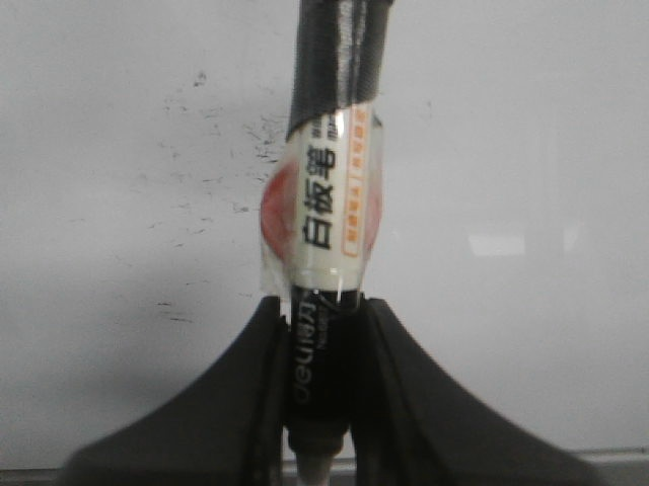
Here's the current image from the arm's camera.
the point at (86,136) vs the black-and-white marker near (327,223) closest ... The black-and-white marker near (327,223).
depth of the point at (336,297) ... 0.109 m.
the point at (204,296) depth estimate ... 0.282 m.
